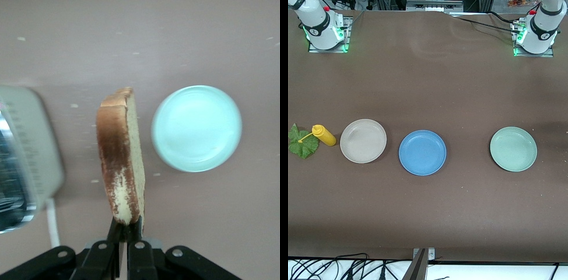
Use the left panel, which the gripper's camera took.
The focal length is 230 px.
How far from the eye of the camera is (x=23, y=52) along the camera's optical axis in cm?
49.9

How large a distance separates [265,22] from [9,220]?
642mm

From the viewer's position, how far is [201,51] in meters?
0.505

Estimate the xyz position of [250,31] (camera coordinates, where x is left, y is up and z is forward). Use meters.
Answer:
(-0.244, 0.240, 0.499)

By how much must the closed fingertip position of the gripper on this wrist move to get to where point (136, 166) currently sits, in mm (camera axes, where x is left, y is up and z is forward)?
(-7, 44, 7)

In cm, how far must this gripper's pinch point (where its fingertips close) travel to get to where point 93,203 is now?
42.0

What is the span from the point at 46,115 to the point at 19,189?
0.184 meters

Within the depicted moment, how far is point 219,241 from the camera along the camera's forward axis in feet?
1.927

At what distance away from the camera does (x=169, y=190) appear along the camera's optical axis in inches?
22.04

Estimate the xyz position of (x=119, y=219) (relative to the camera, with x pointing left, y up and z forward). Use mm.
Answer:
(13, -51, 143)

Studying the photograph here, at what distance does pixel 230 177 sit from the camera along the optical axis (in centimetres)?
55.6

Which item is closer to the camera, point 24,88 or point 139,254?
point 139,254

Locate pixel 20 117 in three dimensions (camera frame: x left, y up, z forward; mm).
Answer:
(196, 37, 368)

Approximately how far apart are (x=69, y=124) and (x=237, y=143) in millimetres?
397

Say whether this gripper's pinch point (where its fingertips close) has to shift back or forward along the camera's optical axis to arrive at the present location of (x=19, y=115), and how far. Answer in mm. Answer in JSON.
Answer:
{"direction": "forward", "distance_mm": 202}

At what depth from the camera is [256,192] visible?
0.564 metres

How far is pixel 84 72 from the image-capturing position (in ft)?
1.666

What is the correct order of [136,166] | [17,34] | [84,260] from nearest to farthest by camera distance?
[84,260]
[136,166]
[17,34]

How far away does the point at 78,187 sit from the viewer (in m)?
0.550

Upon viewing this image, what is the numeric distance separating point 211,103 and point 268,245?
0.414 metres

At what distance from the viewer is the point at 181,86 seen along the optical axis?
1.694ft

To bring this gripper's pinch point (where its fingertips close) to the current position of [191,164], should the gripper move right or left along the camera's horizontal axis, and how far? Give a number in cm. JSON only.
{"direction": "right", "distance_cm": 13.1}

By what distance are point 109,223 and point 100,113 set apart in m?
0.491

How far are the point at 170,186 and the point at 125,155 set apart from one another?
1.454ft

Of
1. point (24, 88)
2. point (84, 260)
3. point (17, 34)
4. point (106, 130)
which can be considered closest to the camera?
point (84, 260)

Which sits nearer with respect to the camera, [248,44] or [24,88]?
[24,88]

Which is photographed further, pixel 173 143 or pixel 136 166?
pixel 173 143
